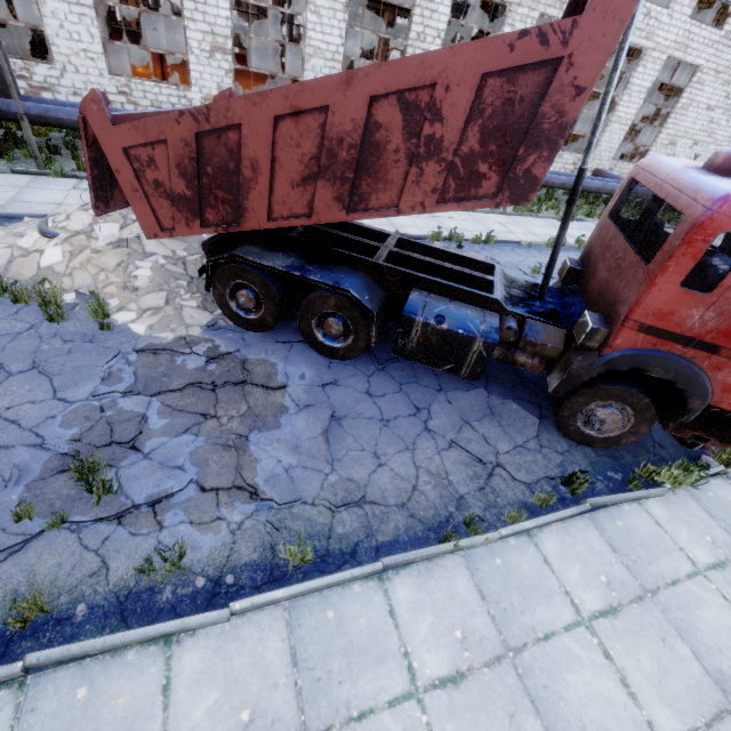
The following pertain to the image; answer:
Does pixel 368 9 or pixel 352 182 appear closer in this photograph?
pixel 352 182

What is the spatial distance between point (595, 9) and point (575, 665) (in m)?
5.89

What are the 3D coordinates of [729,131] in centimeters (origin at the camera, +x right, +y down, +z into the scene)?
(2439, -1566, 2450)

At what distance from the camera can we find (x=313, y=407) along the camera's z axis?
523 centimetres

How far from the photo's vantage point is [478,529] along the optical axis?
429cm

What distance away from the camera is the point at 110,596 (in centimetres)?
334

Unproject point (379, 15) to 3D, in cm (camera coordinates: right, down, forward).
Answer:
(114, -2791, 2914)

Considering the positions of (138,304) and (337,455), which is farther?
(138,304)

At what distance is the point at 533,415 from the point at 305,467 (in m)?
3.99

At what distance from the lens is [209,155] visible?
185 inches

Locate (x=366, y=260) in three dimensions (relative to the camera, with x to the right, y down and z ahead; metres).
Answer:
(0.01, -1.65, 5.78)

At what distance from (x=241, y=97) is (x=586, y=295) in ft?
18.3

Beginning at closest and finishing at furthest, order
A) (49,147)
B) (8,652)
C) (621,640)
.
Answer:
1. (8,652)
2. (621,640)
3. (49,147)

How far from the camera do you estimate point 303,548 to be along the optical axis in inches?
153

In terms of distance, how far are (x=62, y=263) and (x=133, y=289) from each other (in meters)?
1.36

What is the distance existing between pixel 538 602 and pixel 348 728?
2274 millimetres

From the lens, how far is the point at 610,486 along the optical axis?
17.6 ft

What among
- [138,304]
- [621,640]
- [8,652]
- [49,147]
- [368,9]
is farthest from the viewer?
[368,9]

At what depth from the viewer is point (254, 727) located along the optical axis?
2.88 m

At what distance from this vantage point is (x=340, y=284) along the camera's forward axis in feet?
17.9

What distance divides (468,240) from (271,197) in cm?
901

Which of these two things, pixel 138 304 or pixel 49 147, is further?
pixel 49 147

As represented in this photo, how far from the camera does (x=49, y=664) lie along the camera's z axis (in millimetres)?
2932
